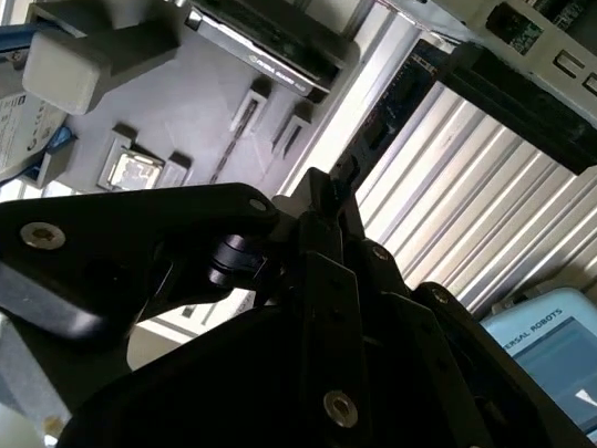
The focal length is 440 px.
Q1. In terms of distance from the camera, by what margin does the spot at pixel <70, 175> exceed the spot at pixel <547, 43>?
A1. about 8.3 inches

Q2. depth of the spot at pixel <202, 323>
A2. about 17.8 inches

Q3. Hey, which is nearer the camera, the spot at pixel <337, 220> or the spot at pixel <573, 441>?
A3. the spot at pixel <573, 441>

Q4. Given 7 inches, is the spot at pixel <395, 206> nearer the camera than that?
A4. nope

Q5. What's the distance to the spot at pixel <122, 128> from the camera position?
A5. about 13.4 inches

